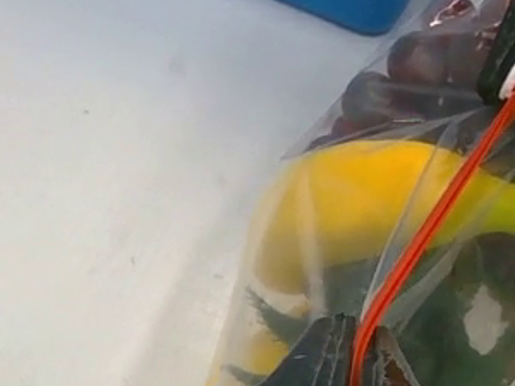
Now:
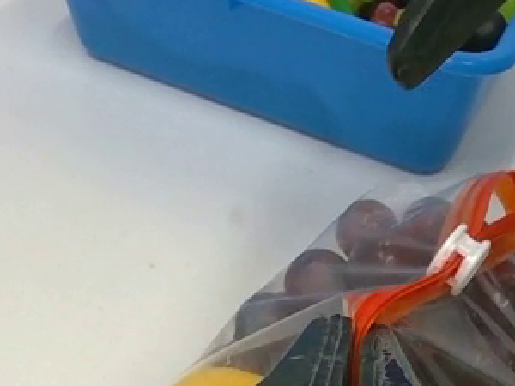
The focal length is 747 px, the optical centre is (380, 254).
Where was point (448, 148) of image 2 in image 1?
[396, 8]
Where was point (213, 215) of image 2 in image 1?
[150, 64]
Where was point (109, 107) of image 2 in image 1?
out of view
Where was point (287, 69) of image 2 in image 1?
out of view
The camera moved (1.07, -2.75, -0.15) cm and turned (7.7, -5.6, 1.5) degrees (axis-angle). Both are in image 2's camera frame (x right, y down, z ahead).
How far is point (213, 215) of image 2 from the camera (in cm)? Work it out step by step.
Match in image 1: (150, 64)
Lens distortion: small
With the camera's turn undone = (150, 64) rotated by (-7.7, 5.6, -1.5) degrees = (229, 176)
Disparity in y = 176 - 215 = -39 px
Pixels from centre = 176 - 254 = -78 px
Depth = (focal length · move down - pixels from centre · move ahead) / disparity = (747 · (-2.75) - (-78) · (-0.15)) / (-39) = (-2054.25 - 11.7) / (-39) = -2065.95 / (-39) = 53.0 cm
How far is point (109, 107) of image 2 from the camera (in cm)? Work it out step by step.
Match in image 1: out of view, so can't triangulate
Depth ≈ 58.7 cm
